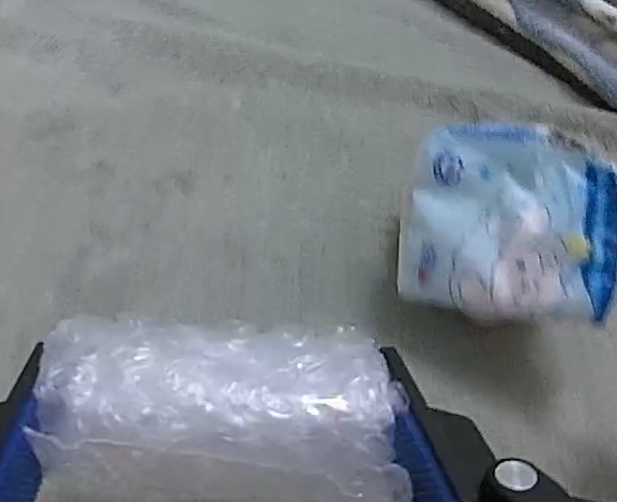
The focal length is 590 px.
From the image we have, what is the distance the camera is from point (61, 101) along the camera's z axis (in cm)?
24.4

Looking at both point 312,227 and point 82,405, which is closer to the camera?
point 82,405

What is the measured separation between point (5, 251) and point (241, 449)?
13.8 centimetres

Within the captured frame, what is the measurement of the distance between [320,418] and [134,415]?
3.1 cm

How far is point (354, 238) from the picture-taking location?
228 mm

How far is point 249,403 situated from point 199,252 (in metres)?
0.116

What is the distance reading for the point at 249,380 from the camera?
4.01 inches

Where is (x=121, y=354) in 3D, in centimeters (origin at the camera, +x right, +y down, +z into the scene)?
(-3.3, 1.9, 10.0)

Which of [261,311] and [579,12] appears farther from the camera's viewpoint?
[579,12]

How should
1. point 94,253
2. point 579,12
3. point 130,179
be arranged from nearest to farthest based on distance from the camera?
point 94,253 < point 130,179 < point 579,12

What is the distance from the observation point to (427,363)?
0.198 metres

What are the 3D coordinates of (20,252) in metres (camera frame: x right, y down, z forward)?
(-0.100, 0.002, 0.188)

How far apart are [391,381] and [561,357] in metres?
0.135

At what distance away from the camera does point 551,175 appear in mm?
186

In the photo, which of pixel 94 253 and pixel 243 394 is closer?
pixel 243 394

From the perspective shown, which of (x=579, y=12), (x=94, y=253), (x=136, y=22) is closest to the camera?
(x=94, y=253)

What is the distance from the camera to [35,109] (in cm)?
23.5

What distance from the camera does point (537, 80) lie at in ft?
1.180

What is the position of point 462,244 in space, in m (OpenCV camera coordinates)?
(0.050, -0.002, 0.187)

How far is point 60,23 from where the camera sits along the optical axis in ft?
0.938

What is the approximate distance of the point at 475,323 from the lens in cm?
21.4

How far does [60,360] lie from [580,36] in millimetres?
382

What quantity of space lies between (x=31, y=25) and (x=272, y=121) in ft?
0.488
